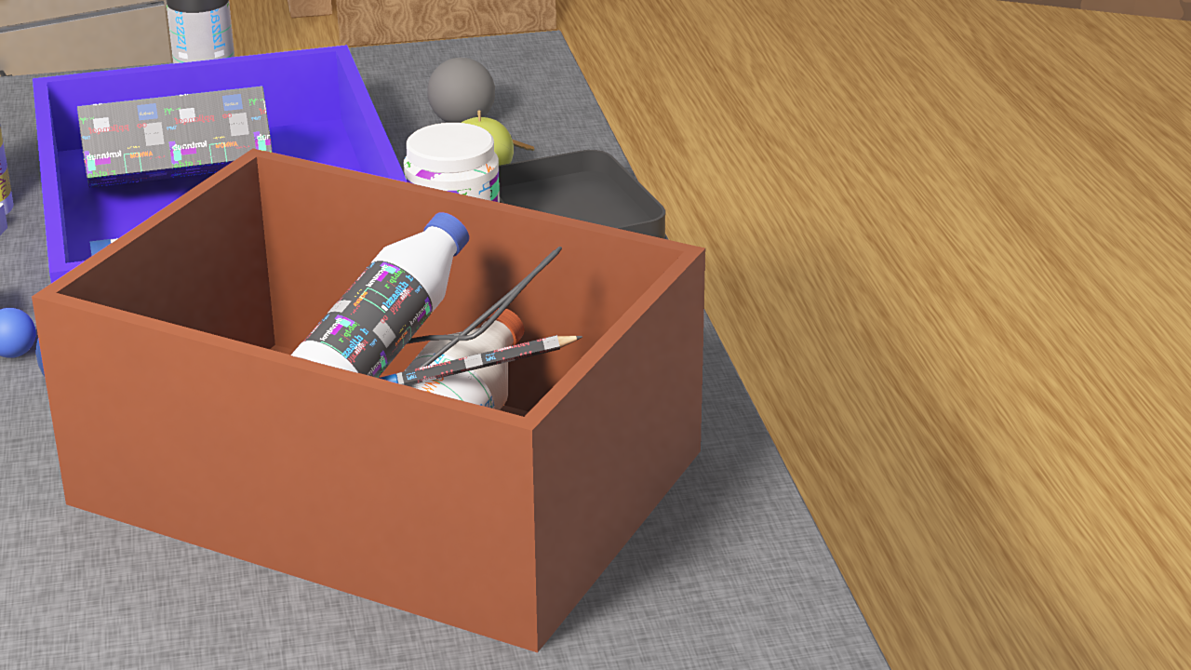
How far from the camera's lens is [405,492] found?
4.265 ft

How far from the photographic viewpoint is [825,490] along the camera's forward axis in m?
2.827

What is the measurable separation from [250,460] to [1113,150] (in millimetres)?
2729

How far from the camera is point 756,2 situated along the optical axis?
443.1cm

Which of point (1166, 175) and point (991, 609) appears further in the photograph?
point (1166, 175)

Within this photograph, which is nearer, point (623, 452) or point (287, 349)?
point (623, 452)

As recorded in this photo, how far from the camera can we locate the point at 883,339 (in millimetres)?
3184

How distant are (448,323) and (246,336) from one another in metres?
0.171

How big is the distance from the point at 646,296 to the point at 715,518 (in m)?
0.178

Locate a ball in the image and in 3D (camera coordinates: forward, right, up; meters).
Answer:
[461, 90], at (1.974, -0.130, 0.236)

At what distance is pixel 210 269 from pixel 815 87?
103.54 inches

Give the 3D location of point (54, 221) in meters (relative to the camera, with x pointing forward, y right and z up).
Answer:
(1.677, -0.444, 0.093)

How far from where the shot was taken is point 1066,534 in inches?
107.69

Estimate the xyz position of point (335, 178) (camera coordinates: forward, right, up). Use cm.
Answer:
(153.6, -19.5, 11.8)

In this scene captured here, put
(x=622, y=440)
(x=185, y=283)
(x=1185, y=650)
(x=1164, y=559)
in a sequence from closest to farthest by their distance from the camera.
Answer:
(x=622, y=440) < (x=185, y=283) < (x=1185, y=650) < (x=1164, y=559)

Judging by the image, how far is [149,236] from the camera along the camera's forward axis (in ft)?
4.789

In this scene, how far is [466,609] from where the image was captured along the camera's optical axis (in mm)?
1324

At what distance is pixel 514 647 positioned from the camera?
4.325ft
